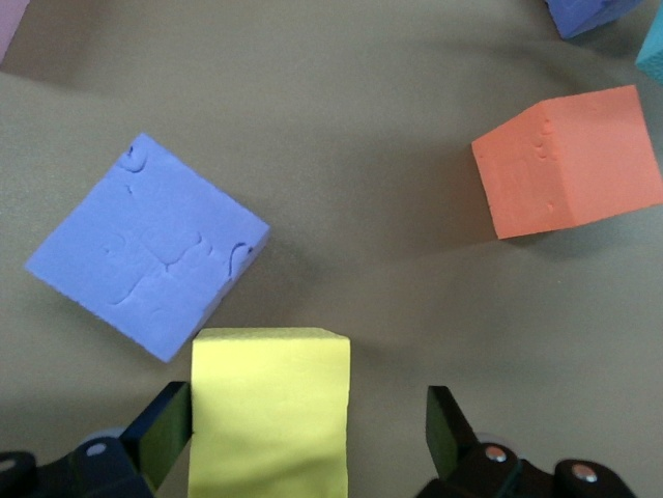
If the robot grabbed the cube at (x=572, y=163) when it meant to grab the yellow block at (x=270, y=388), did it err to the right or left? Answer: right
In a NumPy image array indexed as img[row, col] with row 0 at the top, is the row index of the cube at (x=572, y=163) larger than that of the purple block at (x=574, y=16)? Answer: yes
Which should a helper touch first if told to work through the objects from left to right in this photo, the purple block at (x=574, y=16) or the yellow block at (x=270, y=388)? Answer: the yellow block
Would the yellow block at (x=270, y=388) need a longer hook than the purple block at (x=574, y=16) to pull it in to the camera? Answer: no
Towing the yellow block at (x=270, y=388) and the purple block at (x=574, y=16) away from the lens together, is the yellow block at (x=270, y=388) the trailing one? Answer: yes
